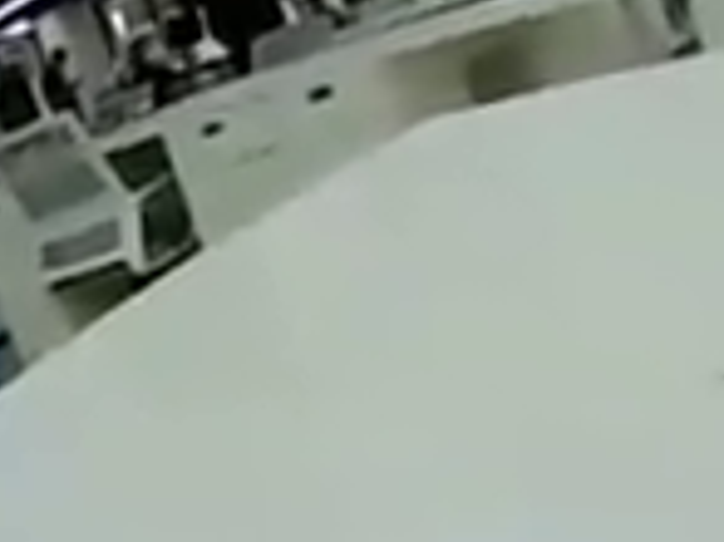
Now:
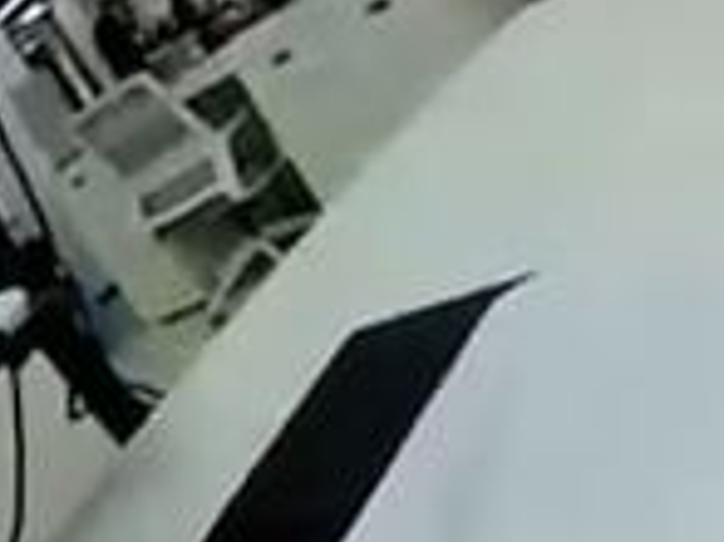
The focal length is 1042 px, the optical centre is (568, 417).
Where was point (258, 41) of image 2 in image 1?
[200, 108]
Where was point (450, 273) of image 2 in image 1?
[67, 530]
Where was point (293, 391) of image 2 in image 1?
out of view
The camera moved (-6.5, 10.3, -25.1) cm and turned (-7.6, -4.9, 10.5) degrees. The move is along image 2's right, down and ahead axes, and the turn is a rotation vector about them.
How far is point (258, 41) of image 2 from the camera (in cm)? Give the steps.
In image 1: (200, 108)
Lens distortion: too large to triangulate
Depth ≈ 297.8 cm
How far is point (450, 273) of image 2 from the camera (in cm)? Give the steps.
In image 1: (67, 530)
Lens distortion: too large to triangulate
Depth ≈ 58.1 cm
